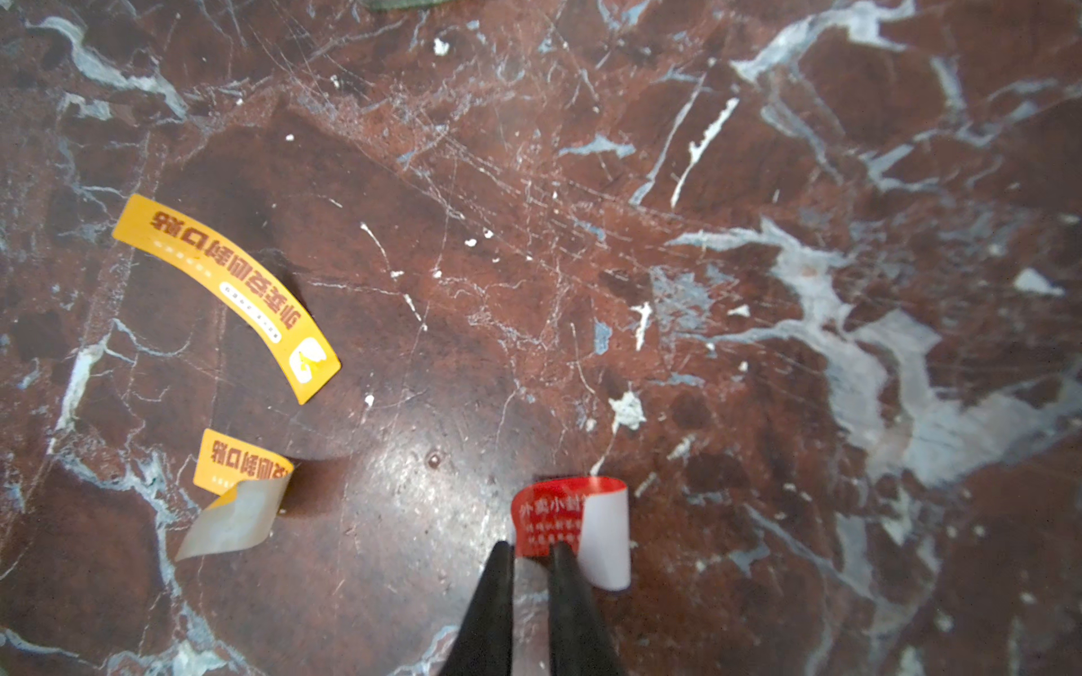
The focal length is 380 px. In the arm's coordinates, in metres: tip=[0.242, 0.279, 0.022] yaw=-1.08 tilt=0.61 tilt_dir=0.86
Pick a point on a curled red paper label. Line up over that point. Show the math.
Curled red paper label: at (550, 510)
Going straight down, the gripper lands at: (540, 541)
Offset right in the image ≈ 0.002 m
Offset up in the image ≈ 0.008 m
Image right, in the arm's axes = (cos(yaw), sin(yaw)) = (cos(-1.08), sin(-1.08)) = (0.471, -0.882)
Image up, in the arm's axes = (-sin(yaw), cos(yaw)) = (0.882, 0.471)
Move = offset right * image right + offset up * image up = 0.002 * (0.471, -0.882) + 0.008 * (0.882, 0.471) = (0.008, 0.002) m
Goal = tip + move = (0.242, 0.279) + (0.008, 0.002) = (0.250, 0.281) m
Length of the move = sqrt(0.008^2 + 0.002^2) = 0.008 m
Lined up already (within 0.02 m)? 0.008 < 0.02, so yes
